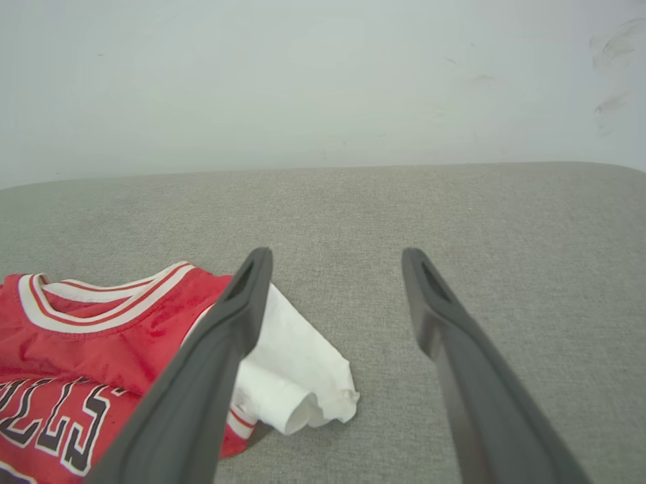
What is the depth value of the garment seen at (x=72, y=343) (mm)?
approx. 247 mm

What is the depth value of the point at (x=598, y=115) (mm)?
approx. 507 mm

What is the depth value of the point at (x=248, y=458) (mm)?
approx. 198 mm

